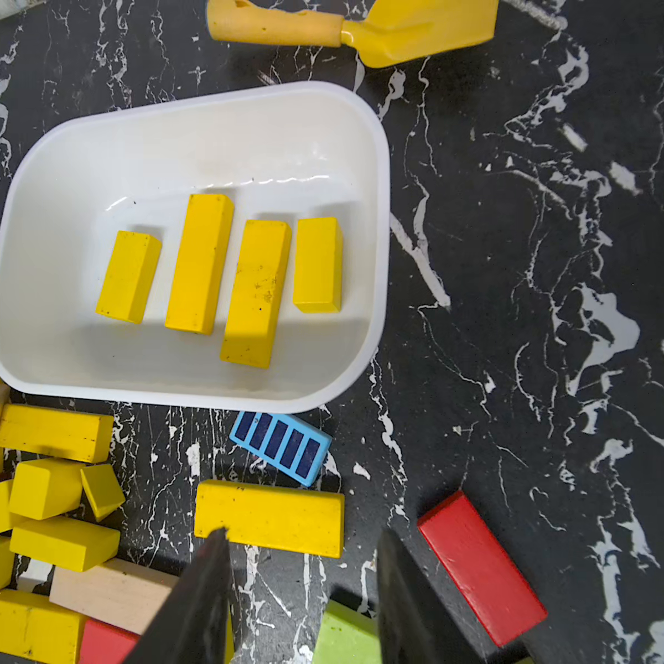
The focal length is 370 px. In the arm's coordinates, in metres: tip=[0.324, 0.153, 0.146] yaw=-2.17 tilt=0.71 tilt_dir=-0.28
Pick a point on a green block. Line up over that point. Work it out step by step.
Green block: pixel (343, 634)
Where the gripper would land: (364, 476)
Offset right in the image ≈ -0.010 m
Offset up in the image ≈ -0.074 m
Image right, in the arm's axes = (cos(yaw), sin(yaw)) = (cos(-2.17), sin(-2.17)) = (-0.564, -0.826)
Image up, in the arm's axes = (-sin(yaw), cos(yaw)) = (0.826, -0.564)
Move = offset right * image right + offset up * image up = -0.010 * (-0.564, -0.826) + (-0.074) * (0.826, -0.564) = (-0.055, 0.050) m
Goal = tip + move = (0.324, 0.153) + (-0.055, 0.050) = (0.269, 0.203) m
Distance to move = sqrt((-0.055)^2 + 0.050^2) = 0.074 m
Lined up before moving (within 0.02 m)? 0.074 >= 0.02, so no
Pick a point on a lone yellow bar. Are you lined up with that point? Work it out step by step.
Lone yellow bar: pixel (269, 517)
Where the gripper would land: (364, 476)
Offset right in the image ≈ -0.054 m
Offset up in the image ≈ -0.022 m
Image right, in the arm's axes = (cos(yaw), sin(yaw)) = (cos(-2.17), sin(-2.17)) = (-0.564, -0.826)
Image up, in the arm's axes = (-sin(yaw), cos(yaw)) = (0.826, -0.564)
Move = offset right * image right + offset up * image up = -0.054 * (-0.564, -0.826) + (-0.022) * (0.826, -0.564) = (0.012, 0.057) m
Goal = tip + move = (0.324, 0.153) + (0.012, 0.057) = (0.336, 0.210) m
Distance to move = sqrt(0.012^2 + 0.057^2) = 0.058 m
Lined up (within 0.02 m)? 0.058 >= 0.02, so no
